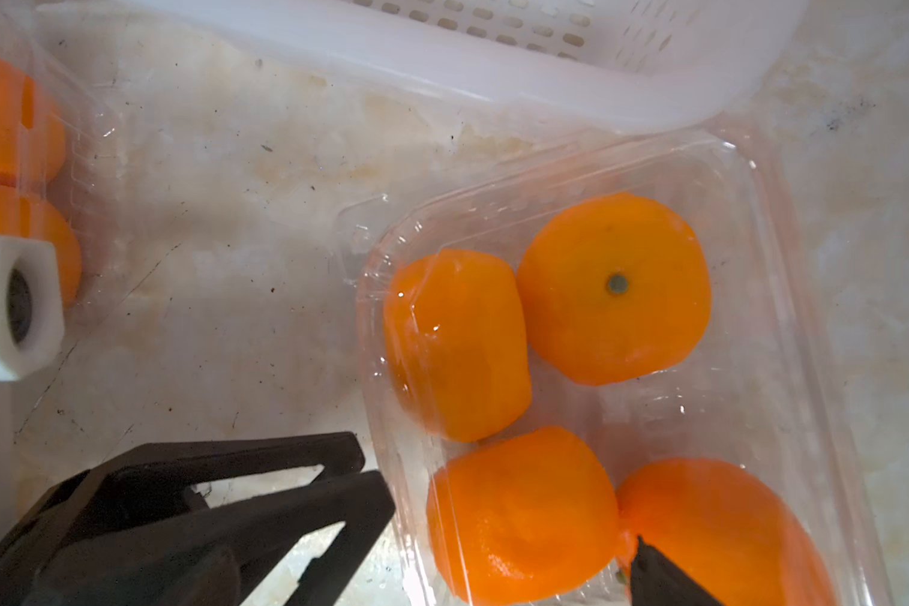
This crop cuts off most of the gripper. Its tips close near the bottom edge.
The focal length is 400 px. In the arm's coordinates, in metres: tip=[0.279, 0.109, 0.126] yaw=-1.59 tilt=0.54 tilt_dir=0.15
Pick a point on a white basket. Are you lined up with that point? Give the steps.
White basket: at (573, 33)
Spot straight below the gripper: (445, 488)
Gap right in the image ≈ 0.064 m
Gap up in the image ≈ 0.210 m
Image right, in the arm's axes = (cos(yaw), sin(yaw)) = (cos(-1.59), sin(-1.59)) = (-0.019, -1.000)
Image up, in the arm's axes = (-sin(yaw), cos(yaw)) = (1.000, -0.019)
Move = gap right × image right + gap up × image up = 0.064 × (-0.019, -1.000) + 0.210 × (1.000, -0.019) = (0.209, -0.068) m
New position = tip + move = (0.279, 0.109) + (0.209, -0.068) = (0.488, 0.041) m
Length of the move = √(0.209² + (-0.068)²) = 0.220 m
Lined up (within 0.02 m)? 0.220 ≥ 0.02, so no
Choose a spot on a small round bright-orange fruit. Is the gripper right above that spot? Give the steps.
Small round bright-orange fruit: at (452, 309)
Spot straight below the gripper: (445, 488)
Gap right in the image ≈ 0.004 m
Gap up in the image ≈ 0.069 m
Image right, in the arm's axes = (cos(yaw), sin(yaw)) = (cos(-1.59), sin(-1.59)) = (-0.019, -1.000)
Image up, in the arm's axes = (-sin(yaw), cos(yaw)) = (1.000, -0.019)
Move = gap right × image right + gap up × image up = 0.004 × (-0.019, -1.000) + 0.069 × (1.000, -0.019) = (0.069, -0.005) m
New position = tip + move = (0.279, 0.109) + (0.069, -0.005) = (0.348, 0.104) m
Length of the move = √(0.069² + (-0.005)²) = 0.069 m
Lined up (within 0.02 m)? 0.069 ≥ 0.02, so no
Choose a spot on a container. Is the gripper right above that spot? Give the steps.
Container: at (749, 406)
Spot straight below the gripper: (445, 488)
Gap right in the image ≈ 0.148 m
Gap up in the image ≈ 0.031 m
Image right, in the arm's axes = (cos(yaw), sin(yaw)) = (cos(-1.59), sin(-1.59)) = (-0.019, -1.000)
Image up, in the arm's axes = (-sin(yaw), cos(yaw)) = (1.000, -0.019)
Move = gap right × image right + gap up × image up = 0.148 × (-0.019, -1.000) + 0.031 × (1.000, -0.019) = (0.028, -0.149) m
New position = tip + move = (0.279, 0.109) + (0.028, -0.149) = (0.307, -0.040) m
Length of the move = √(0.028² + (-0.149)²) = 0.152 m
Lined up (within 0.02 m)? 0.152 ≥ 0.02, so no
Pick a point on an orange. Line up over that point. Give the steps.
Orange: at (612, 269)
Spot straight below the gripper: (445, 488)
Gap right in the image ≈ 0.065 m
Gap up in the image ≈ 0.083 m
Image right, in the arm's axes = (cos(yaw), sin(yaw)) = (cos(-1.59), sin(-1.59)) = (-0.019, -1.000)
Image up, in the arm's axes = (-sin(yaw), cos(yaw)) = (1.000, -0.019)
Move = gap right × image right + gap up × image up = 0.065 × (-0.019, -1.000) + 0.083 × (1.000, -0.019) = (0.082, -0.067) m
New position = tip + move = (0.279, 0.109) + (0.082, -0.067) = (0.361, 0.042) m
Length of the move = √(0.082² + (-0.067)²) = 0.106 m
Already lined up (within 0.02 m)? 0.106 ≥ 0.02, so no
